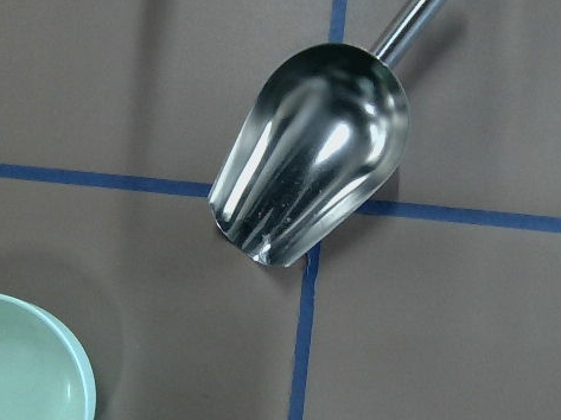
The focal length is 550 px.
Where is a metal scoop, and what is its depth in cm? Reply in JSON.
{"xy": [322, 139], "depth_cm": 35.4}
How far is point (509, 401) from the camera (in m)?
0.359
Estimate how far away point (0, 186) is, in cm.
39.0
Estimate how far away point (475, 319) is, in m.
0.364
